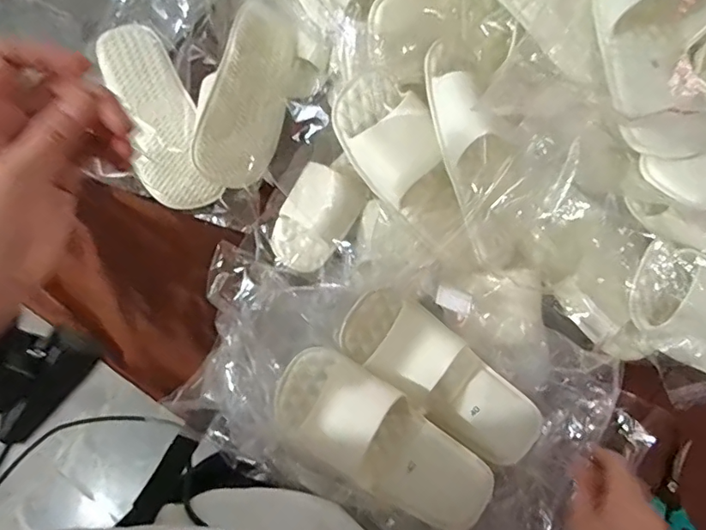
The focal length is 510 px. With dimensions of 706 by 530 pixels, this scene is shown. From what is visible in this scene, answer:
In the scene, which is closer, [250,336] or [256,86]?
[250,336]

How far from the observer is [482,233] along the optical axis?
0.51 metres

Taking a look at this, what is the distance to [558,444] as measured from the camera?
0.53 metres

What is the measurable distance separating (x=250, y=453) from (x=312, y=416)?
0.246 ft

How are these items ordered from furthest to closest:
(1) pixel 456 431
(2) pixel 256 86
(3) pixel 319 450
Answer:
(2) pixel 256 86 → (1) pixel 456 431 → (3) pixel 319 450

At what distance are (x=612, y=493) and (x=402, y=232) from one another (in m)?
0.30

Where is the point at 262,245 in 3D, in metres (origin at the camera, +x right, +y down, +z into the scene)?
(-0.112, -0.024, 0.632)

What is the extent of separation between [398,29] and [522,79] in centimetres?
14.4

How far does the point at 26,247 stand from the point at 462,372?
0.41 m

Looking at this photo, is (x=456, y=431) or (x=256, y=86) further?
(x=256, y=86)

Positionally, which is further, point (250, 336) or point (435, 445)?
point (250, 336)

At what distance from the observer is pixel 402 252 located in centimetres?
53.3

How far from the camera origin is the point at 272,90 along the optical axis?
24.77 inches

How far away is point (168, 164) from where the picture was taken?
611 mm

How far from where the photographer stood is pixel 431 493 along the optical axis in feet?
1.57

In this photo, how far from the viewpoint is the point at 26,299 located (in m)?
0.29

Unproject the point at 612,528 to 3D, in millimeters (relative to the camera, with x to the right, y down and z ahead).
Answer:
(195, 198, 365)

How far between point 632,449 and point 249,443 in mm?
398

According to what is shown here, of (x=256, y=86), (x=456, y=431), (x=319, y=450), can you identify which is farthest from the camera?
(x=256, y=86)

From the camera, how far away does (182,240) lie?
62.1 centimetres

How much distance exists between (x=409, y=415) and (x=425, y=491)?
74 mm

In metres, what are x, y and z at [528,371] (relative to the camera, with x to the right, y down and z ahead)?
(0.191, 0.116, 0.537)

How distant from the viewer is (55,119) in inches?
10.80
